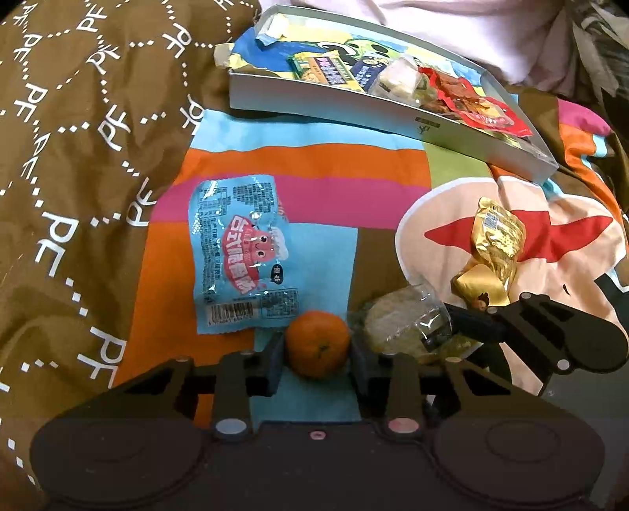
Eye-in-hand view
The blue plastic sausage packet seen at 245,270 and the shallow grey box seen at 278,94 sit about 14 cm from each other.
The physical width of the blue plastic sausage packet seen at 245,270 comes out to 6 cm.
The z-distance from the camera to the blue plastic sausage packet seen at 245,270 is 16 cm.
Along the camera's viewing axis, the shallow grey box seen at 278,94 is 20 cm out.
